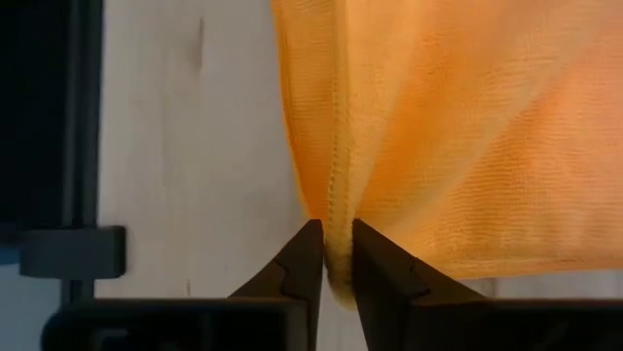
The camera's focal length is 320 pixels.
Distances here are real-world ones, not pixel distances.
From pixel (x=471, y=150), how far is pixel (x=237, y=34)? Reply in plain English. Taking depth into account, pixel (x=471, y=150) and pixel (x=237, y=34) are 11.7 cm apart.
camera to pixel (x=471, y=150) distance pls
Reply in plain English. From where the picture was taken, pixel (x=471, y=150) is about 12.6 cm away.
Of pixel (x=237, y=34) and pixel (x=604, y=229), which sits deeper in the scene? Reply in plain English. Comparing pixel (x=604, y=229) and pixel (x=237, y=34), the more distant object is pixel (x=237, y=34).
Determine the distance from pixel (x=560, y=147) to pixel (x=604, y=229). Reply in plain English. The segment joining pixel (x=560, y=147) and pixel (x=604, y=229) has a length of 3.5 cm.
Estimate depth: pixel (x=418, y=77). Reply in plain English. From where the picture was taken, pixel (x=418, y=77) is about 13.3 cm away.
